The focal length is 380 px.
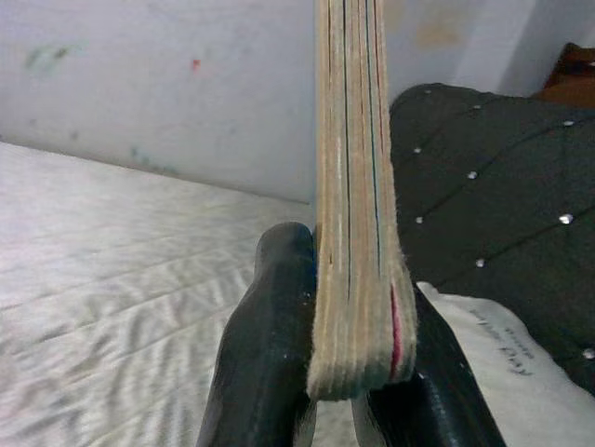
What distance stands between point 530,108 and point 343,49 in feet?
3.274

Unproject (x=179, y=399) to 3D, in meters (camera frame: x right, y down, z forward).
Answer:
(-0.171, 0.249, 0.534)

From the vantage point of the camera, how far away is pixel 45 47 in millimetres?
1120

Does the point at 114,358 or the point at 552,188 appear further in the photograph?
the point at 552,188

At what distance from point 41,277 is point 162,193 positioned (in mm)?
539

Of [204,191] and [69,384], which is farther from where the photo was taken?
[204,191]

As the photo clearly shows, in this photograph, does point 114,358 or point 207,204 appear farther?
point 207,204

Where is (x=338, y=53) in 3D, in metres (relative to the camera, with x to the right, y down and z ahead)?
(0.008, -0.037, 0.082)

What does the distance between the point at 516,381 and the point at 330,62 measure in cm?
59.2

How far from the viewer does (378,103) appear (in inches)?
3.08

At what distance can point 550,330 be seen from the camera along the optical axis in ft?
2.327

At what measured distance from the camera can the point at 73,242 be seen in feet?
2.633

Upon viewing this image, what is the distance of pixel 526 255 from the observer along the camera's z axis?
2.558ft

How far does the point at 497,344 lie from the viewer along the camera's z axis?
1.960ft

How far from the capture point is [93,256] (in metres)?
0.778

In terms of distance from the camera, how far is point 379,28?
0.281 ft

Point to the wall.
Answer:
(140, 84)

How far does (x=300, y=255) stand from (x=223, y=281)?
0.782 metres
